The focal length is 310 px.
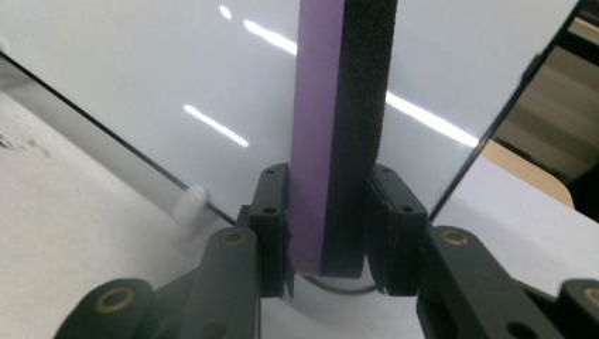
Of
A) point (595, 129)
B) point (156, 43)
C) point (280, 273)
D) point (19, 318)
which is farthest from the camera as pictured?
point (595, 129)

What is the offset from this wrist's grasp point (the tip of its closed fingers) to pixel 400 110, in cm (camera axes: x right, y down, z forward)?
(4.0, -3.7, 3.5)

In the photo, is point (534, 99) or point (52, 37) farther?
point (534, 99)

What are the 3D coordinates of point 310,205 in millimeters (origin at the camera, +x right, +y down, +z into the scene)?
(4, 11, 96)

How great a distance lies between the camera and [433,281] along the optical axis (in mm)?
70

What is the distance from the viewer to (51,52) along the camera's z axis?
181 millimetres

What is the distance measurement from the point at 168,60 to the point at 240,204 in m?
0.09

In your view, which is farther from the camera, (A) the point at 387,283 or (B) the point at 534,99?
(B) the point at 534,99

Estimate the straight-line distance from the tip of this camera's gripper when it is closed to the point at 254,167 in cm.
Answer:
5.5

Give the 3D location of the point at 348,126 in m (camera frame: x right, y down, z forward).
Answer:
(0.015, -0.013, 0.091)

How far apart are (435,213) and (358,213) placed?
0.07 meters

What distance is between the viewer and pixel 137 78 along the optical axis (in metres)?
0.17

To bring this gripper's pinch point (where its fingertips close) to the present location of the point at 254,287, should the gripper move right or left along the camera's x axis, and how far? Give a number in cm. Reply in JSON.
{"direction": "left", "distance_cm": 1.7}

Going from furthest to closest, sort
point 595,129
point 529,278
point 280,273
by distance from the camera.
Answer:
1. point 595,129
2. point 529,278
3. point 280,273

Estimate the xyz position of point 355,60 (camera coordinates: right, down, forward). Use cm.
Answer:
(1.6, -3.1, 8.6)

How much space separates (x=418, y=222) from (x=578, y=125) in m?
1.72

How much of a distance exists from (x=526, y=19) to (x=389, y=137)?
0.08 m

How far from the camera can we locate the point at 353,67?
0.09 metres

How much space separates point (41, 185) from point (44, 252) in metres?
0.04

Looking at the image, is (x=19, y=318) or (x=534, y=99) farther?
(x=534, y=99)

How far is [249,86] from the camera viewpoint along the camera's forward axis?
0.16 meters

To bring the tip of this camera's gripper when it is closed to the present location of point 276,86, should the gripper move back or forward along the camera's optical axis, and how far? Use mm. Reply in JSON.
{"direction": "forward", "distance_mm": 44}

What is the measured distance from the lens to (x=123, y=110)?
0.561ft

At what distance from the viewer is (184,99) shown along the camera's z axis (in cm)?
16.5

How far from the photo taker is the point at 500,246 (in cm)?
25.6

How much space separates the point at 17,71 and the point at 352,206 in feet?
0.80

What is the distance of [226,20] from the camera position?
6.39 inches
